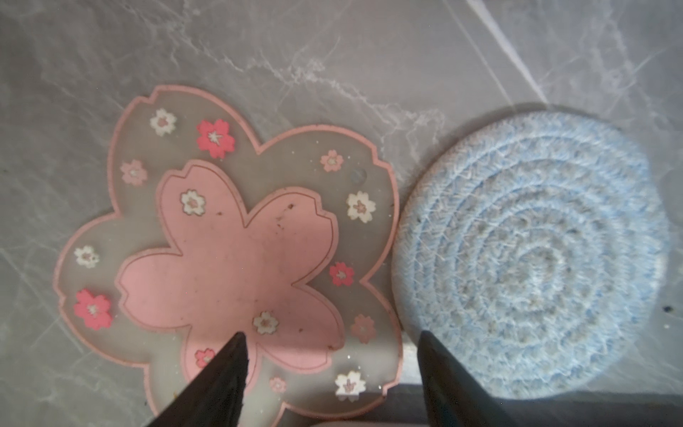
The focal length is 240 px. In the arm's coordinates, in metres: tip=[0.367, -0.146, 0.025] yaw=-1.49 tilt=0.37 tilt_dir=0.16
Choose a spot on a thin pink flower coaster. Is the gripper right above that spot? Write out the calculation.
Thin pink flower coaster: pixel (245, 236)
Spot straight below the gripper: (331, 329)
Offset right in the picture ≈ -0.037 m
Offset up in the picture ≈ 0.039 m
Picture right, in the arm's axes = (cos(yaw), sin(yaw)) = (cos(-1.49), sin(-1.49)) = (0.081, -0.997)
Picture up, in the arm's axes = (-sin(yaw), cos(yaw)) = (0.997, 0.081)
Move = offset right · picture right + offset up · picture up = -0.037 · (0.081, -0.997) + 0.039 · (0.997, 0.081) = (0.036, 0.040) m
Goal = tip + move = (0.367, -0.146) + (0.036, 0.040) = (0.403, -0.106) m
Distance to move = √(0.036² + 0.040²) = 0.054 m
Lined up (within 0.02 m)? 0.054 ≥ 0.02, so no
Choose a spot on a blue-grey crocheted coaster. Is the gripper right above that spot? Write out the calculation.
Blue-grey crocheted coaster: pixel (532, 245)
Spot straight below the gripper: (331, 329)
Offset right in the picture ≈ 0.078 m
Offset up in the picture ≈ 0.038 m
Picture right, in the arm's axes = (cos(yaw), sin(yaw)) = (cos(-1.49), sin(-1.49)) = (0.081, -0.997)
Picture up, in the arm's axes = (-sin(yaw), cos(yaw)) = (0.997, 0.081)
Move = offset right · picture right + offset up · picture up = 0.078 · (0.081, -0.997) + 0.038 · (0.997, 0.081) = (0.044, -0.075) m
Goal = tip + move = (0.367, -0.146) + (0.044, -0.075) = (0.411, -0.221) m
Distance to move = √(0.044² + (-0.075)²) = 0.087 m
Lined up (within 0.02 m)? 0.087 ≥ 0.02, so no
